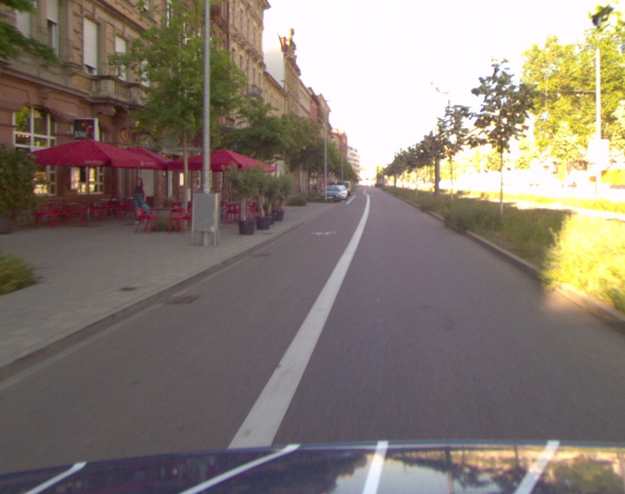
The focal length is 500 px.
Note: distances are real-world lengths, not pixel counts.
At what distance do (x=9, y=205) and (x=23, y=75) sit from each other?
4380mm

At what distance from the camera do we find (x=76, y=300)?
7712 mm

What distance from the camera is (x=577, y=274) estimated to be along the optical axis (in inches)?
257

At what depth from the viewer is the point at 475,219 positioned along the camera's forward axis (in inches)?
575

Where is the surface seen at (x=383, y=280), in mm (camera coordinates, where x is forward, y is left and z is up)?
(8806, -1296, -563)

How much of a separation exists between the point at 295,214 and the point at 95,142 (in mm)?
10346

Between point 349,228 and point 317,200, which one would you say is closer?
point 349,228

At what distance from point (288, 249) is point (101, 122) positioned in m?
11.4

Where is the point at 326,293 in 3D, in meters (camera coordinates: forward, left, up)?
(8.16, -0.29, -0.70)

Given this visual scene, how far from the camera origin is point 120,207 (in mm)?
20247

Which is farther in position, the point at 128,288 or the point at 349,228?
the point at 349,228

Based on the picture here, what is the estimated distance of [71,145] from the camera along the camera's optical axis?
16371 millimetres

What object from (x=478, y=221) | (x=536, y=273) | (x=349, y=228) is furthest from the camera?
(x=349, y=228)

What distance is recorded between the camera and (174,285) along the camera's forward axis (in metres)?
8.79

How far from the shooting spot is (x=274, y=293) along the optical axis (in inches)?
330

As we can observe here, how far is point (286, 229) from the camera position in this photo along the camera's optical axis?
18041 mm

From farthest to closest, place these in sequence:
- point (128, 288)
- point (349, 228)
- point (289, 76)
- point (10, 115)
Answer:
point (289, 76) → point (349, 228) → point (10, 115) → point (128, 288)

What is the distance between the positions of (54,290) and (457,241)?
9.33m

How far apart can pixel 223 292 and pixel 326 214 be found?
1974cm

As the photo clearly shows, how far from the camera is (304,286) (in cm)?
875

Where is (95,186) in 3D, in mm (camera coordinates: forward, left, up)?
(21225, 8319, 2517)

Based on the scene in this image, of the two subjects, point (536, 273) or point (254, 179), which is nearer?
point (536, 273)

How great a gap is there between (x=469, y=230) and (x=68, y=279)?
995 cm
